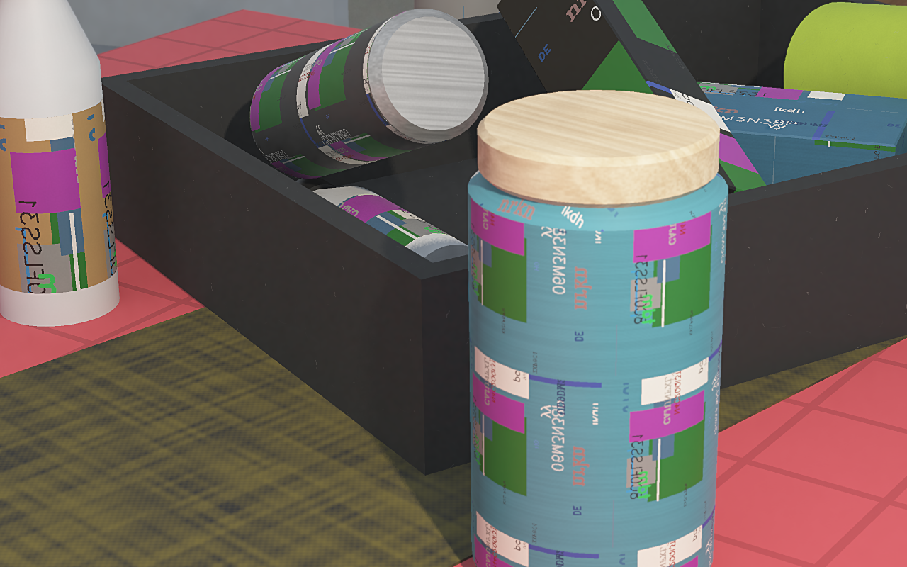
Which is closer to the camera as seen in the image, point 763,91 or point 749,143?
point 749,143

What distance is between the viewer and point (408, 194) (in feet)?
3.162

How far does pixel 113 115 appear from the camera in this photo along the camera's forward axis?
89.0 cm

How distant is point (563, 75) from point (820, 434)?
0.668 feet

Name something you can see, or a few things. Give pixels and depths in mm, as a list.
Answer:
- jar [595,332]: 558 mm

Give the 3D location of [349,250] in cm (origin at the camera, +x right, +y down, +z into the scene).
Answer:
(-3.8, -1.2, 70.7)

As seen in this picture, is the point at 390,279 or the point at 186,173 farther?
the point at 186,173

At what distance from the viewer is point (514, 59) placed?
101.0 cm

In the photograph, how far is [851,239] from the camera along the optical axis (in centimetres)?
76.7

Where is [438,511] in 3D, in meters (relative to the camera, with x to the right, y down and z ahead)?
(-0.005, 0.078, 0.667)

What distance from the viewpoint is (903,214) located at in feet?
2.553

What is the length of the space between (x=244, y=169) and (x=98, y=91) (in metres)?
0.079

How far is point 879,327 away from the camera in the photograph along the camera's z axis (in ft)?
2.597

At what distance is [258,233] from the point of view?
775 mm

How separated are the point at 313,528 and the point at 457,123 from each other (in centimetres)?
18.8

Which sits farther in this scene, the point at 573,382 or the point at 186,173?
the point at 186,173

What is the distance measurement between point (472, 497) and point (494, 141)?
122mm

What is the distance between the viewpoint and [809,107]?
87.1cm
